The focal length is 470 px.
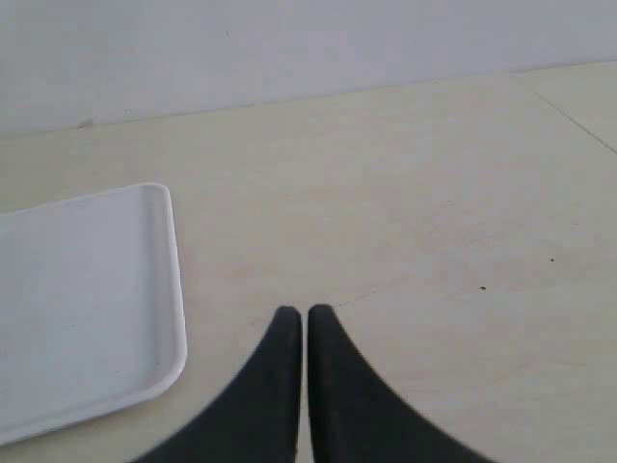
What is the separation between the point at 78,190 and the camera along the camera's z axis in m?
0.507

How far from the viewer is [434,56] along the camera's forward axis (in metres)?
0.633

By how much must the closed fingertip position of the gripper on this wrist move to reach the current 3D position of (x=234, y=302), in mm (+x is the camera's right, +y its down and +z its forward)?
(-53, 35, 231)

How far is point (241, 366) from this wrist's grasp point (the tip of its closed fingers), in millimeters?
201

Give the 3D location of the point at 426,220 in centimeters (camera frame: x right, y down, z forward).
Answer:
(10.2, 0.7, 40.9)

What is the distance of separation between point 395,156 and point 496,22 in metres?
0.263

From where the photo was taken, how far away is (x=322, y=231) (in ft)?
1.347

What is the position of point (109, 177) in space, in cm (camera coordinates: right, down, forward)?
(-21.7, -3.9, 52.4)

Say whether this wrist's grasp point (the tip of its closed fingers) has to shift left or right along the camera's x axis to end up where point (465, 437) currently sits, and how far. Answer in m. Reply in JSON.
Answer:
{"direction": "right", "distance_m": 0.084}

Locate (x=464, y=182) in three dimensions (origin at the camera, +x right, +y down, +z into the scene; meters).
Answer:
(0.148, -0.028, 0.450)

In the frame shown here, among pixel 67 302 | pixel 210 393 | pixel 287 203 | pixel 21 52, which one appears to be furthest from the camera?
pixel 21 52

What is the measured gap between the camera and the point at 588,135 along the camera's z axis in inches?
19.72

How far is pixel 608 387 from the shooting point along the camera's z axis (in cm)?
27.0

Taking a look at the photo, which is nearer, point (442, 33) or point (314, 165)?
point (314, 165)

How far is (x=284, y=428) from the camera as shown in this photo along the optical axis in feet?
0.219

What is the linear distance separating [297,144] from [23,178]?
0.311 m

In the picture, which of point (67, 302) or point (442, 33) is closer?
point (67, 302)

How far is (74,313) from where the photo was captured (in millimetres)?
356

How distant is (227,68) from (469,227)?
374mm

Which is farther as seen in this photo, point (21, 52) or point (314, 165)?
point (21, 52)

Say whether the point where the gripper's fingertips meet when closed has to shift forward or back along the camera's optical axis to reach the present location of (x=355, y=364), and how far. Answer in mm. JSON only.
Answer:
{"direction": "back", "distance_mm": 33}

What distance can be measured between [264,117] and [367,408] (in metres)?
0.570

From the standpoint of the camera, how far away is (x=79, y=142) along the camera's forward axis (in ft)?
1.988

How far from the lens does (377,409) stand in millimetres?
72

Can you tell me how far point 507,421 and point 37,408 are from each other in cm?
27.6

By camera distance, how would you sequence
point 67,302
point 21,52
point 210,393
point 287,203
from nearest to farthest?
1. point 210,393
2. point 67,302
3. point 287,203
4. point 21,52

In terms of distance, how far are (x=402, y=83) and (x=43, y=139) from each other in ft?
1.571
